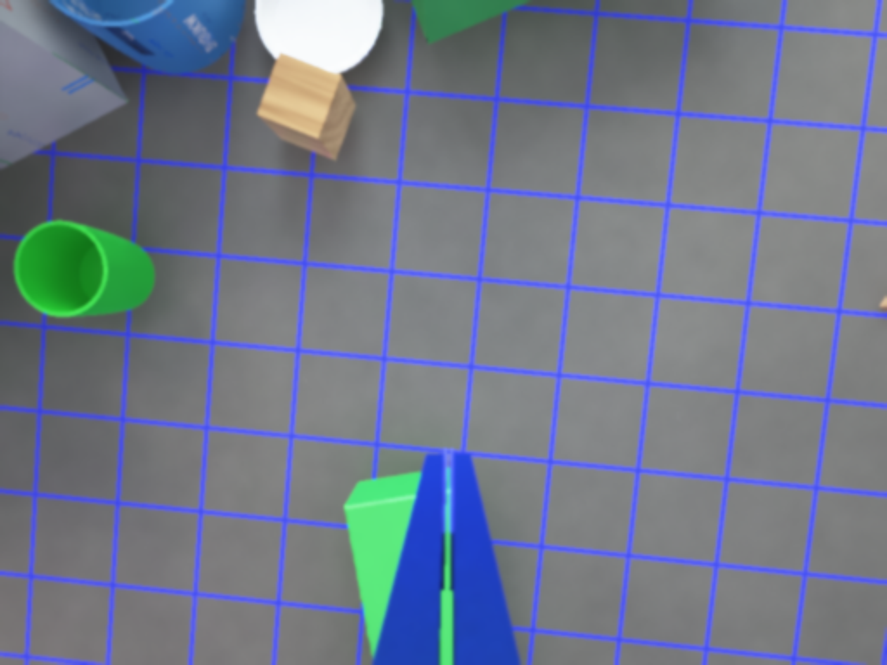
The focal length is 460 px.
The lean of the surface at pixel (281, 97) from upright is 90 deg.
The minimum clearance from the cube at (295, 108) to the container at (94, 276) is 77 millimetres.
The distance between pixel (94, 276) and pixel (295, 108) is 118 millimetres.
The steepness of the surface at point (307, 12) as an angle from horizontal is 0 deg.
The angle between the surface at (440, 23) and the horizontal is 90 deg.
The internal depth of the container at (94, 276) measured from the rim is 27 millimetres.
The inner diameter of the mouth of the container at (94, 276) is 34 millimetres.
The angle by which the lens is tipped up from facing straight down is 3 deg.
